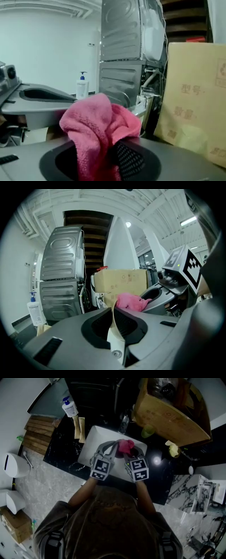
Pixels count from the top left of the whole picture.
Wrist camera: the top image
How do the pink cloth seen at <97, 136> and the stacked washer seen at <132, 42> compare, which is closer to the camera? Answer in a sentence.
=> The closer one is the pink cloth.
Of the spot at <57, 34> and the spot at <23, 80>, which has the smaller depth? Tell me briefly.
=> Looks like the spot at <23, 80>.
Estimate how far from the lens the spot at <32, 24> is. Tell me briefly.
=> Estimated at 43.7 in.
